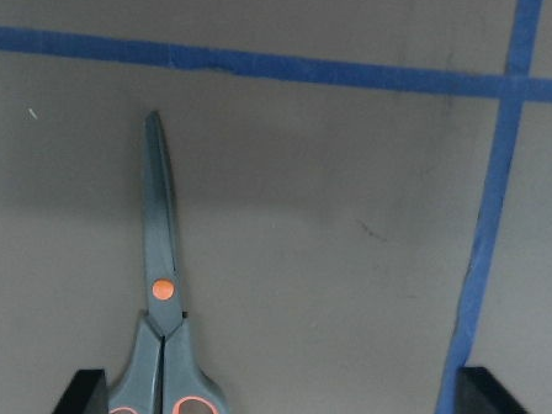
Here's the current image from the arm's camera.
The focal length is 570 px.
point (366, 235) camera depth: 10.4 inches
point (25, 210) distance from viewpoint: 10.0 inches
viewer distance to point (457, 270): 10.6 inches
point (545, 240) camera range: 10.5 inches
point (67, 208) / point (422, 286) distance: 6.6 inches
depth of point (422, 286): 10.6 inches
distance camera to point (507, 250): 10.5 inches
real distance point (25, 210) to point (457, 270): 7.9 inches
